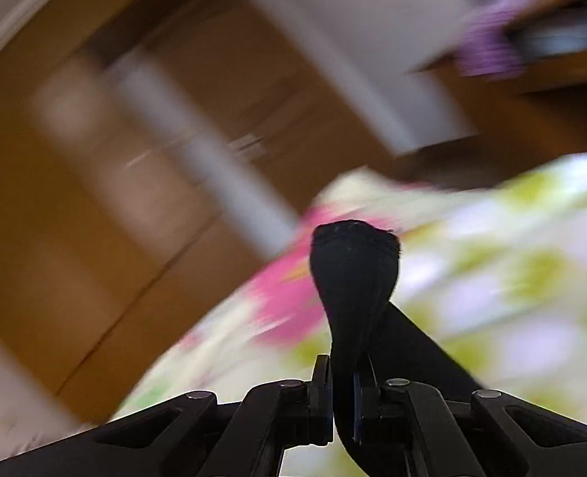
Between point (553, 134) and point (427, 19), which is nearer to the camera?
point (553, 134)

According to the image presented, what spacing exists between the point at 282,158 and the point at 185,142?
668mm

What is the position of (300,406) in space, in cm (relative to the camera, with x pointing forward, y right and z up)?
(9.0, 0.1, -3.8)

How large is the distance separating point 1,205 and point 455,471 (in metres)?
2.725

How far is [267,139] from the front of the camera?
2727mm

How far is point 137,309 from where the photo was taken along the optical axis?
2226 mm

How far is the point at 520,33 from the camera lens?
782 mm

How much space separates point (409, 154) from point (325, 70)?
2.731ft

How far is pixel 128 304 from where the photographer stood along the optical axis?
2.218 meters

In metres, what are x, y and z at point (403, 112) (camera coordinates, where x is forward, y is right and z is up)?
(2.747, 0.739, 0.876)

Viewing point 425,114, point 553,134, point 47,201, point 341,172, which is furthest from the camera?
point 341,172

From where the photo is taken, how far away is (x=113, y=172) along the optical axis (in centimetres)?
214.7

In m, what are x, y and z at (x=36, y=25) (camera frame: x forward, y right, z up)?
(2.043, -1.656, 1.353)

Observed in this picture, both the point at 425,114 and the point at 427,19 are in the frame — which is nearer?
the point at 427,19

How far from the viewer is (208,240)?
7.371 feet

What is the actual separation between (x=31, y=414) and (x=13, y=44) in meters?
2.211

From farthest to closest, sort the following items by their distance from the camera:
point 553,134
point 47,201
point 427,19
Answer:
point 47,201 → point 427,19 → point 553,134

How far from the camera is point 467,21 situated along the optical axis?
152.8cm

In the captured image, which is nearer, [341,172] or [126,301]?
[126,301]

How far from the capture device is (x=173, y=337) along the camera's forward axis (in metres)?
2.262

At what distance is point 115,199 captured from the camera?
2.160 m

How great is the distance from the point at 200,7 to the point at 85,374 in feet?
8.165

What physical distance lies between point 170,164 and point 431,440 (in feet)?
7.455
